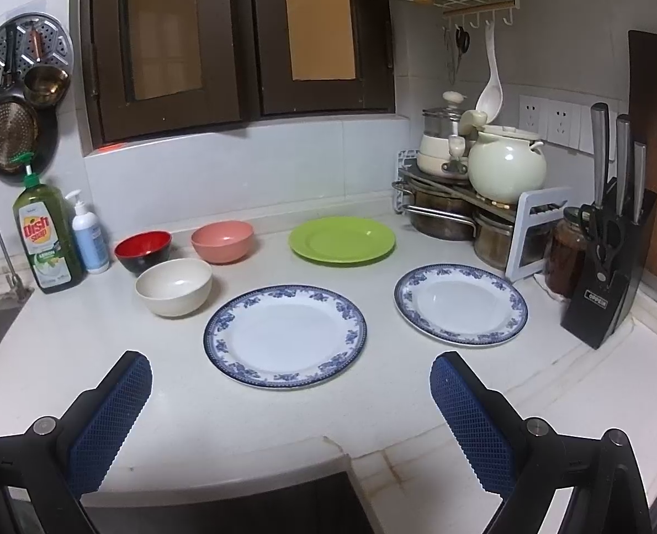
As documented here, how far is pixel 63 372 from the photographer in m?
0.36

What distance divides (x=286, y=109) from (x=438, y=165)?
1.208 ft

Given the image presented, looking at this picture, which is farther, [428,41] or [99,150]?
[428,41]

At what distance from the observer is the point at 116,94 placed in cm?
56.6

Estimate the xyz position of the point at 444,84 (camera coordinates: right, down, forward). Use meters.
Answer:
(0.309, -0.458, 0.745)

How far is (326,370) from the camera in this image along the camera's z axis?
1.267 ft

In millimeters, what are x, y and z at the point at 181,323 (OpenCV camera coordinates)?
(-222, 89, 480)

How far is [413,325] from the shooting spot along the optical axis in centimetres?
47.5

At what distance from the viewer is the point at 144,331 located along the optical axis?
0.46 m

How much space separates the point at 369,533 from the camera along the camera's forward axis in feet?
0.75

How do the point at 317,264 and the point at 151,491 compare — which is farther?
the point at 317,264

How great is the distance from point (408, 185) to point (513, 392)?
564mm

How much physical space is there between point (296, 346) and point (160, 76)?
631 millimetres

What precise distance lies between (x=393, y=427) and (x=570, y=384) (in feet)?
0.81

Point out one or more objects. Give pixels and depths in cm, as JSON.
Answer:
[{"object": "table", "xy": [187, 401], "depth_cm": 35.0}]

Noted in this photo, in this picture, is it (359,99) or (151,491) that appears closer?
(151,491)

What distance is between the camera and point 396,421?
331 mm

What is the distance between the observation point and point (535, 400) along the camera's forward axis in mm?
332
